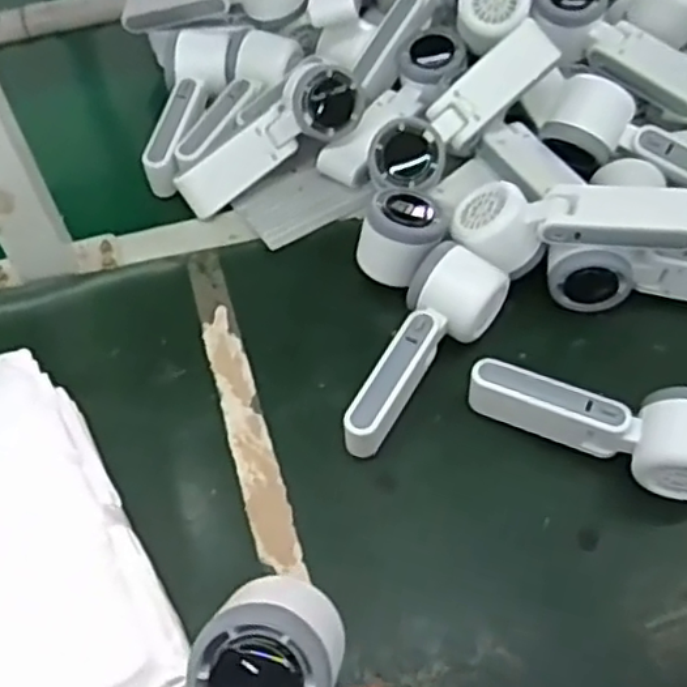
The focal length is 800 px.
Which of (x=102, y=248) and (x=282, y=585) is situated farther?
(x=102, y=248)

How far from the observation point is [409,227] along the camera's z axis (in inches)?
22.67

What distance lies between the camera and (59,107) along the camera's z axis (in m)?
1.183

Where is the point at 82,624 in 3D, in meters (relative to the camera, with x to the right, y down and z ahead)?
(-0.146, 0.158, 0.439)

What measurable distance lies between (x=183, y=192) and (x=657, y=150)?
0.364m

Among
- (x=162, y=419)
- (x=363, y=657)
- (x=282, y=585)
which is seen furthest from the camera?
(x=162, y=419)

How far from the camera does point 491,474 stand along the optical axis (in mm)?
525

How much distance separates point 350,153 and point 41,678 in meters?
0.443

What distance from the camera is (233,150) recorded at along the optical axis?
2.123ft

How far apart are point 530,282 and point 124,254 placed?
12.46 inches

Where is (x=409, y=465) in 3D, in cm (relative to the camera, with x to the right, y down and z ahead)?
(4.4, 8.1, 52.8)

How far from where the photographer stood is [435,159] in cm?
61.4

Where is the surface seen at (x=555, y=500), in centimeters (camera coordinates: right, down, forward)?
(13.8, 10.2, 51.6)

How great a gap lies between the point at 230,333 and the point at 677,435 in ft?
1.023

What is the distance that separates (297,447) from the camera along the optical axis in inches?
21.29

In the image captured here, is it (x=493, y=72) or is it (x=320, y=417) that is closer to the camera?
(x=320, y=417)

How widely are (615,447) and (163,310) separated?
33.5 cm

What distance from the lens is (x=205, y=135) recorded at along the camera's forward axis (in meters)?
0.666

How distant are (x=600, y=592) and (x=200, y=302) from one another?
13.50 inches

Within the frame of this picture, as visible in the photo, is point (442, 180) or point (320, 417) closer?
point (320, 417)

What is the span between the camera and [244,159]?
0.651m

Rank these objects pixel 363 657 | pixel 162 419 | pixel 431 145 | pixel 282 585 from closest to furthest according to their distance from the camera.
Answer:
pixel 282 585
pixel 363 657
pixel 162 419
pixel 431 145

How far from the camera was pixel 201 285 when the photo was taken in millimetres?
613
